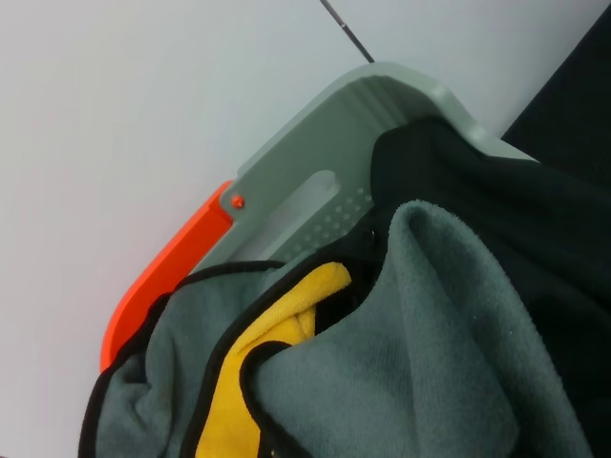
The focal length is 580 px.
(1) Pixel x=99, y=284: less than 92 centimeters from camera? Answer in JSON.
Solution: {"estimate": true}
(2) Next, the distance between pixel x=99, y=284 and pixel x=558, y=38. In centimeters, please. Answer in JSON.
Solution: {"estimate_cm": 46.0}
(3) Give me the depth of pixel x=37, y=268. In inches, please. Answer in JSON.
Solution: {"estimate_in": 17.2}
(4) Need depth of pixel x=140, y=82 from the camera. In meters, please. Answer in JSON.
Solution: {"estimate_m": 0.449}
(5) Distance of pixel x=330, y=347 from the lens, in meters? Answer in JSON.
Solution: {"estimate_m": 0.257}
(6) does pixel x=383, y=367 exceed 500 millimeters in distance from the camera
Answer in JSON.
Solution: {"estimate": false}
